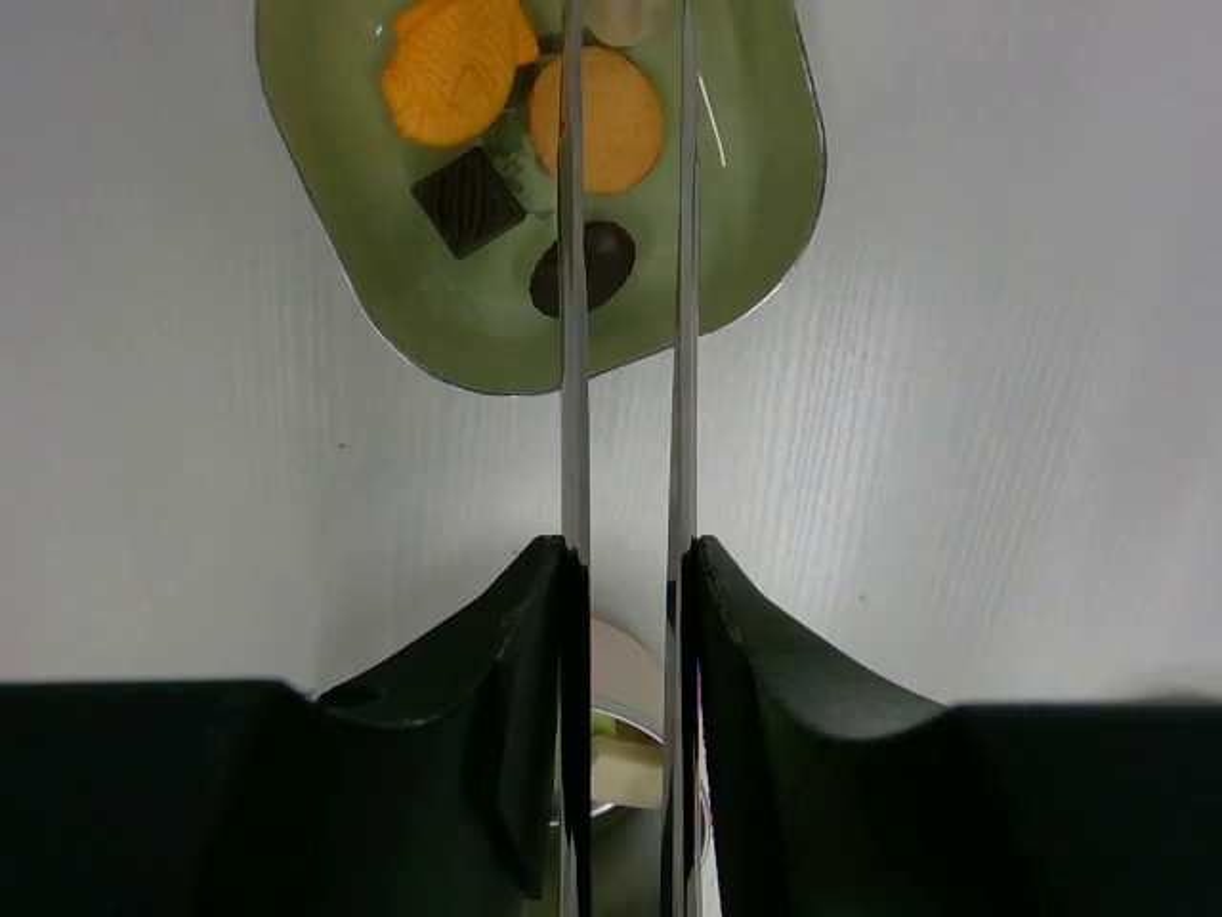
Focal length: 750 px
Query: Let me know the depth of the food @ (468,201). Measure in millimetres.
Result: approximately 232 mm
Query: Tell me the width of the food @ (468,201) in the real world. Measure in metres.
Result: approximately 0.026 m
